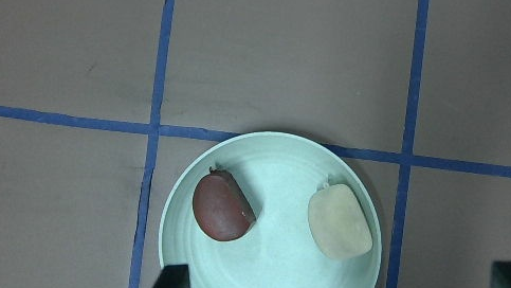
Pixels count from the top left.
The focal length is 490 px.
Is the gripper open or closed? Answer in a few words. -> It is open
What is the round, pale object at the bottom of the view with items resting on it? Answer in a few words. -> A plate
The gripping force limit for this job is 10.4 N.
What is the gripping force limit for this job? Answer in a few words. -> 10.4 N
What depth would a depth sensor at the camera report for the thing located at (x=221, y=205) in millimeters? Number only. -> 430
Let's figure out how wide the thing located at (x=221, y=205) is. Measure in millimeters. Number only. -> 47
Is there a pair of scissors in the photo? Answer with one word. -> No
